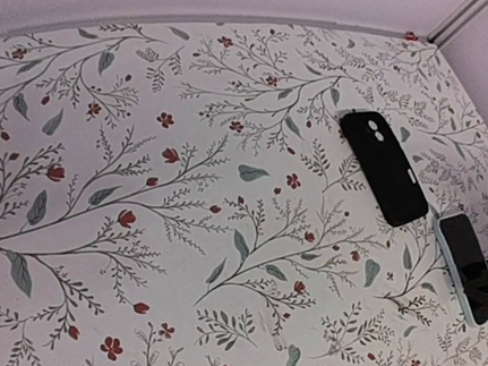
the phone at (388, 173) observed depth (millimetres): 464
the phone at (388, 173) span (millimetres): 152
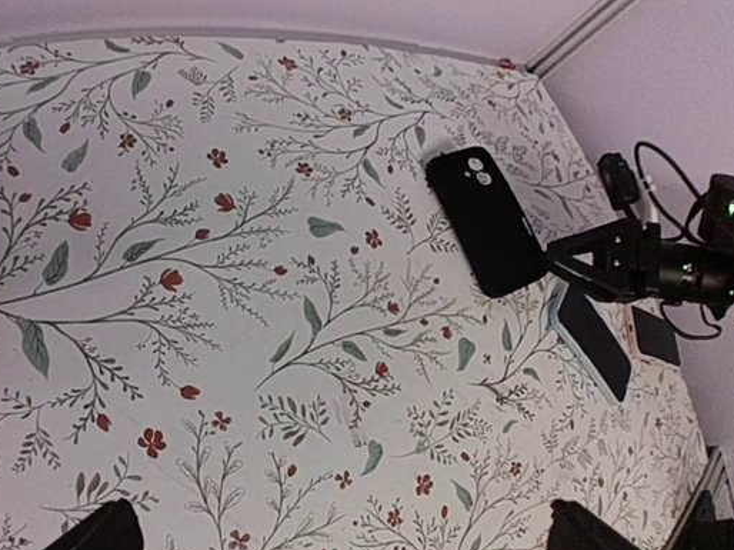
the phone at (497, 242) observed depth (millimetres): 467
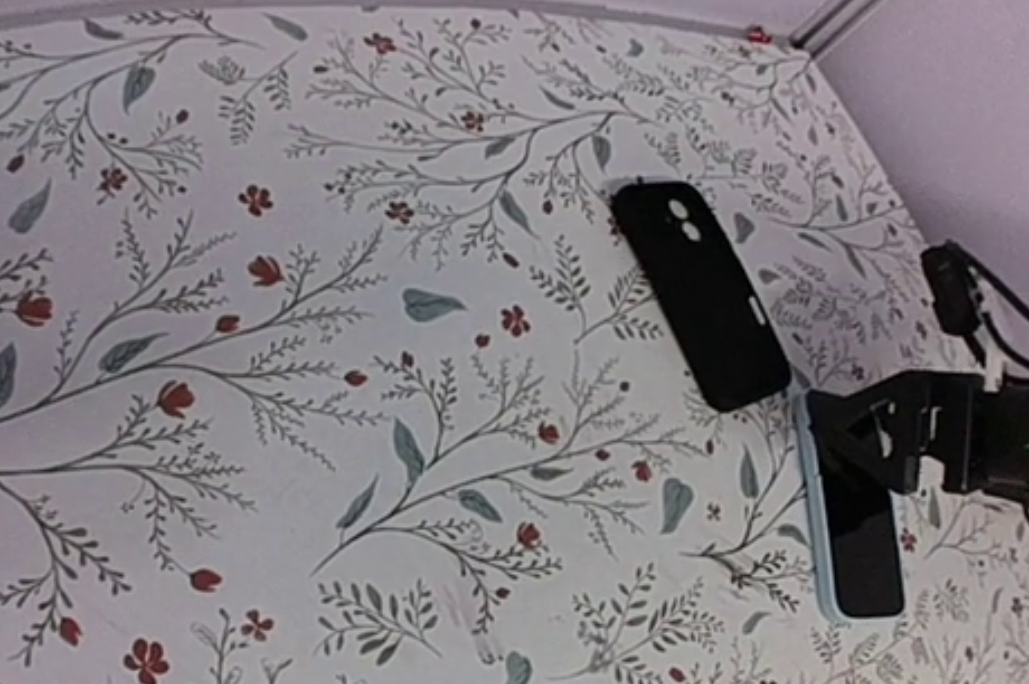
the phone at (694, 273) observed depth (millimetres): 460
